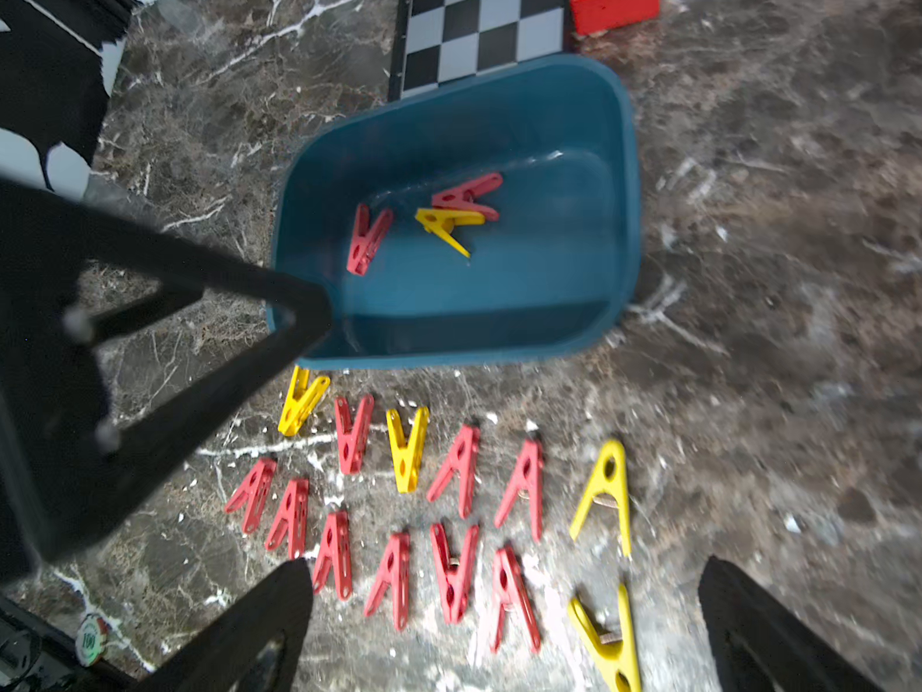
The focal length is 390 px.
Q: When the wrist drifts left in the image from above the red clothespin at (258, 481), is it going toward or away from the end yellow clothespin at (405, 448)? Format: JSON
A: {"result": "away from"}
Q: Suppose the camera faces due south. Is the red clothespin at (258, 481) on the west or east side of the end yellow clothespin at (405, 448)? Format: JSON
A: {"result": "east"}
